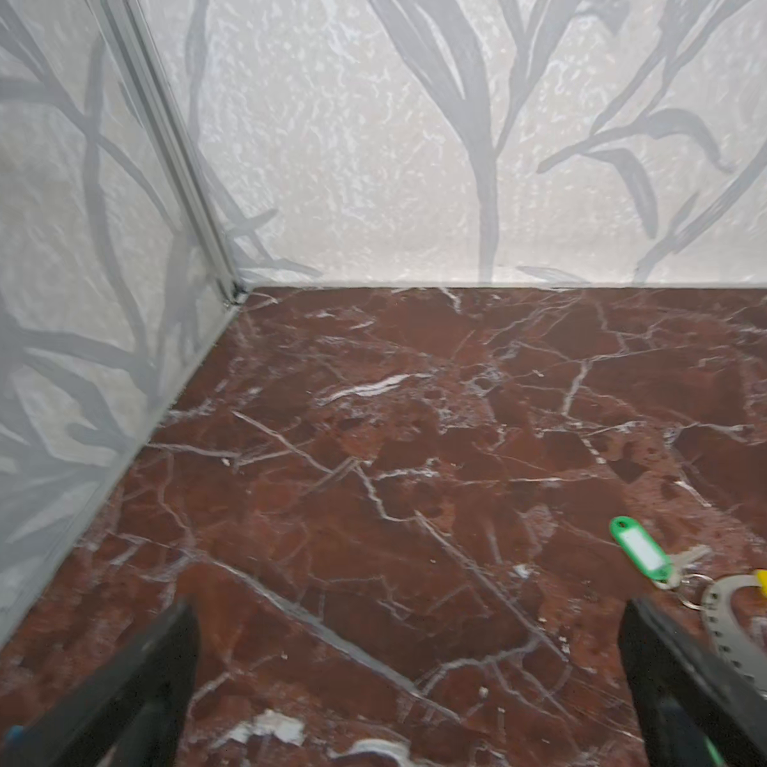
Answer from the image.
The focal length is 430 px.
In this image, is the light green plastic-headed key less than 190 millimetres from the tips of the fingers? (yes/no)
no

